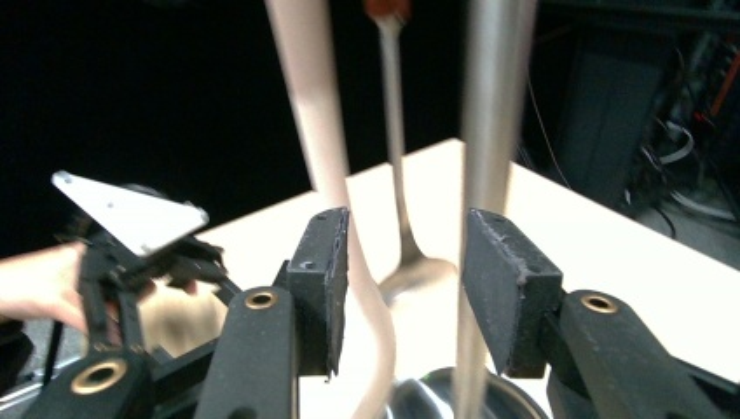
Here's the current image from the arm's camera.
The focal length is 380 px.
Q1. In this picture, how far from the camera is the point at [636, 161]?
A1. Measured from the camera, the point at [636, 161] is 126.4 centimetres away.

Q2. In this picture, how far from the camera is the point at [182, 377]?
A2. Measured from the camera, the point at [182, 377] is 6.3 centimetres away.

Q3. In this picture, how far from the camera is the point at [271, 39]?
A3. Measured from the camera, the point at [271, 39] is 102.7 centimetres away.

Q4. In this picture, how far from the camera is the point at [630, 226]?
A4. Measured from the camera, the point at [630, 226] is 45.1 centimetres away.

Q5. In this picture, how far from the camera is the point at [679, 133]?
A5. Measured from the camera, the point at [679, 133] is 136.8 centimetres away.

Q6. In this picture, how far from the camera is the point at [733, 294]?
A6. Measured from the camera, the point at [733, 294] is 36.1 centimetres away.

